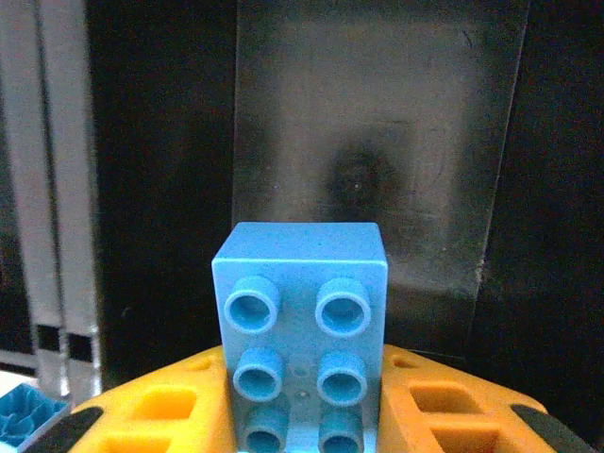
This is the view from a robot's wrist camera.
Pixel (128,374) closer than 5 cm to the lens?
nope
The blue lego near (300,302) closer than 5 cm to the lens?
nope
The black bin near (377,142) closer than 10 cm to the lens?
nope
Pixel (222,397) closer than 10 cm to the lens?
yep
